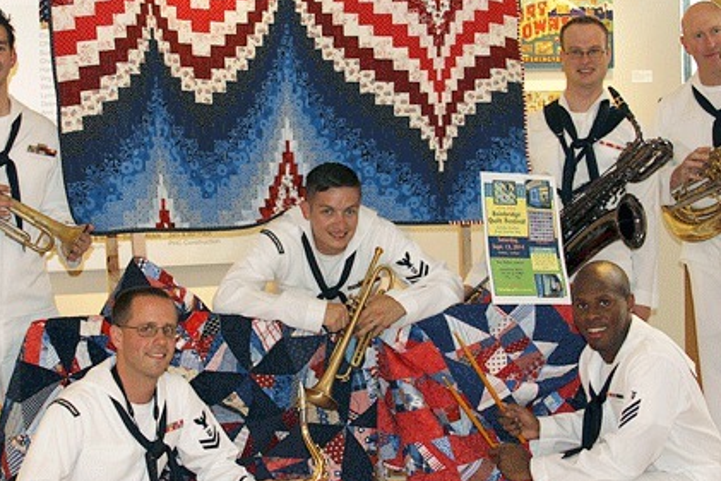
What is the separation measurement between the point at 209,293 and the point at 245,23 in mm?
2508

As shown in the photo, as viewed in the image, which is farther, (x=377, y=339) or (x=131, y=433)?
(x=377, y=339)

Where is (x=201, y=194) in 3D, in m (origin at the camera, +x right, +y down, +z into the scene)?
(-0.63, -0.18, 4.77)

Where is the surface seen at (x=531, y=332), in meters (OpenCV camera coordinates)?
(0.63, 0.34, 4.51)

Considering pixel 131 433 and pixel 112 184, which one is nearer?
pixel 131 433

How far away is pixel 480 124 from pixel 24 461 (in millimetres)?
2452

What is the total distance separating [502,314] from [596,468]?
73 centimetres

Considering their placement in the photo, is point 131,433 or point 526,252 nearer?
point 131,433

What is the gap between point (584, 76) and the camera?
4986 millimetres

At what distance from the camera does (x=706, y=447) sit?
415cm

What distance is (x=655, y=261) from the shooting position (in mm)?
4988

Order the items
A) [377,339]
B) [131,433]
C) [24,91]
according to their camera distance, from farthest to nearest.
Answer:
1. [24,91]
2. [377,339]
3. [131,433]

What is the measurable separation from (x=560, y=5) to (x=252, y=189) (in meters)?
3.45

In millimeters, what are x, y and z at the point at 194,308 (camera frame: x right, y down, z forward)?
(-591, 243, 4287)

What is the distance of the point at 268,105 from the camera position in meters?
4.88

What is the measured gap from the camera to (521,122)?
5.20m

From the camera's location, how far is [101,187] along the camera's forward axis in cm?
457

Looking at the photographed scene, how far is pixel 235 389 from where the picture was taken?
168 inches

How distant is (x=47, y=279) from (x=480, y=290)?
5.52 feet

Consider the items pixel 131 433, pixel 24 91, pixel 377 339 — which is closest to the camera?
pixel 131 433

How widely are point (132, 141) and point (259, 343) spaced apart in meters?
0.97

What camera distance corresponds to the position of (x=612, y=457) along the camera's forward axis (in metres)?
3.98

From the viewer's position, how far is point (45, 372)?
13.5 feet
